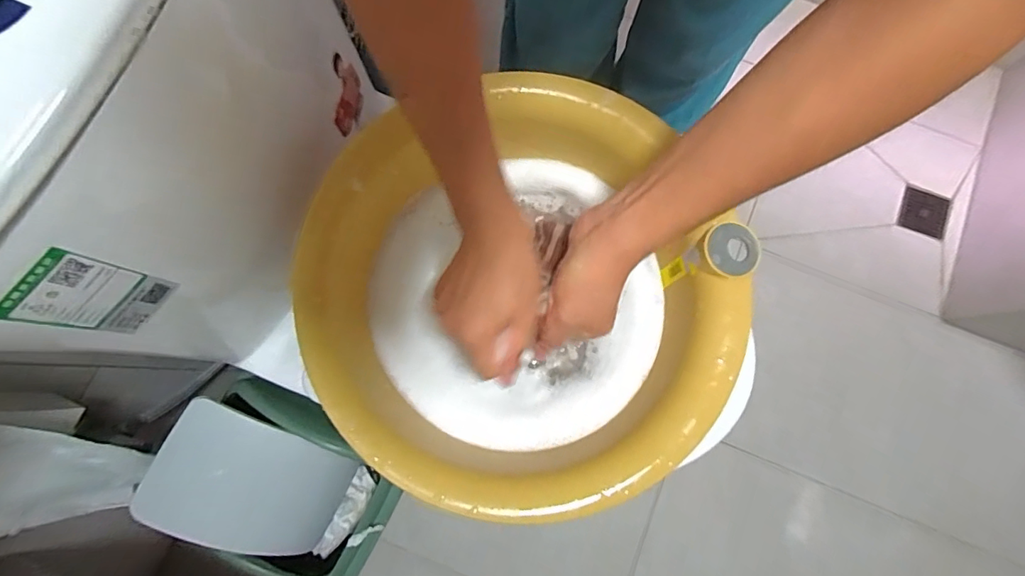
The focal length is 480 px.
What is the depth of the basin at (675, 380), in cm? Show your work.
Opposite edges: (292, 297), (753, 297)
Physical span ≈ 41.6 cm
Span in the image = 753 - 292 = 461 px
Distance from the camera = focal length × physical span / span in the image = 480 × 41.6 / 461 = 43.3 cm
